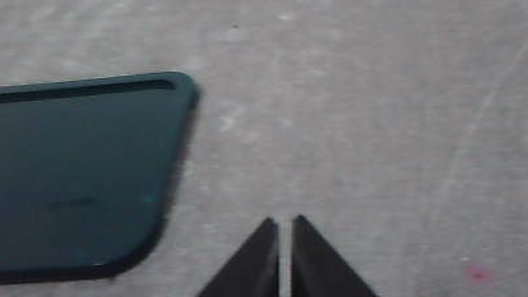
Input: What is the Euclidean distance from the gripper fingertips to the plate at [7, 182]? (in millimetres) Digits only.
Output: 255
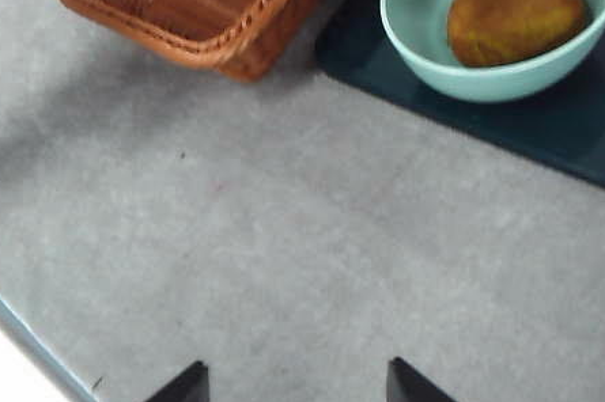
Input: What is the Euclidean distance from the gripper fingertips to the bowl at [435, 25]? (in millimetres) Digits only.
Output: 299
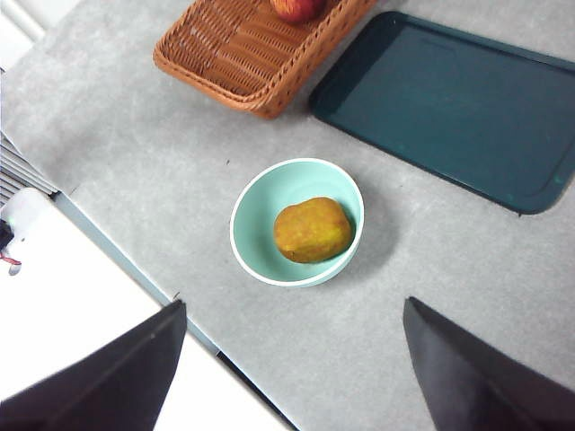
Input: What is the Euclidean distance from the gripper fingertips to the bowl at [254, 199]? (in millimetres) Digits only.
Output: 273
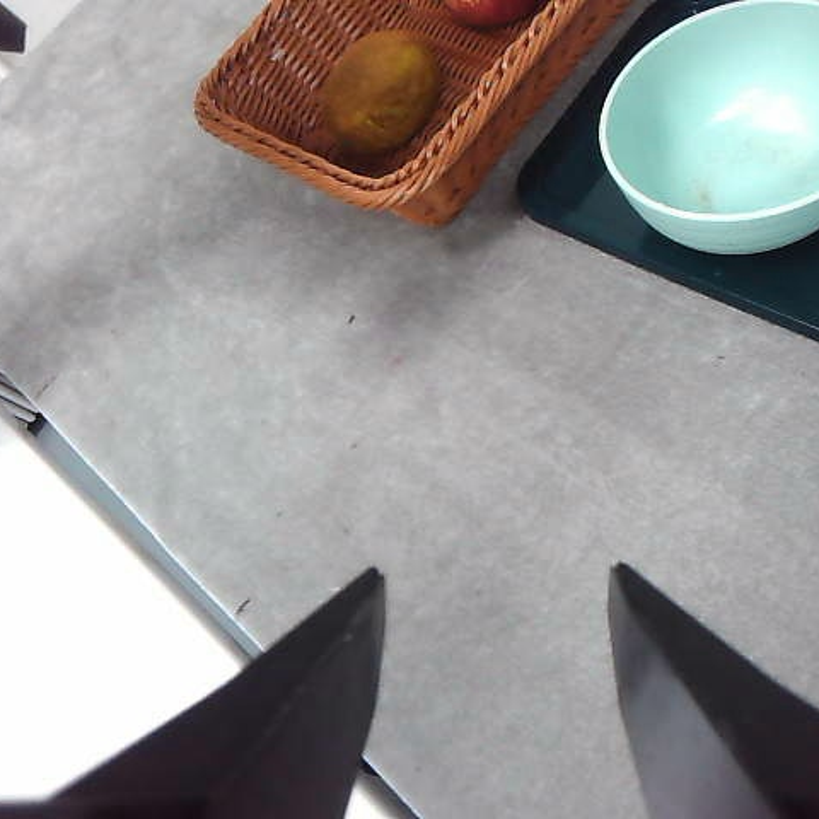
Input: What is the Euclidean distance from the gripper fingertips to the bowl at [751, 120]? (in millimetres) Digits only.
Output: 325
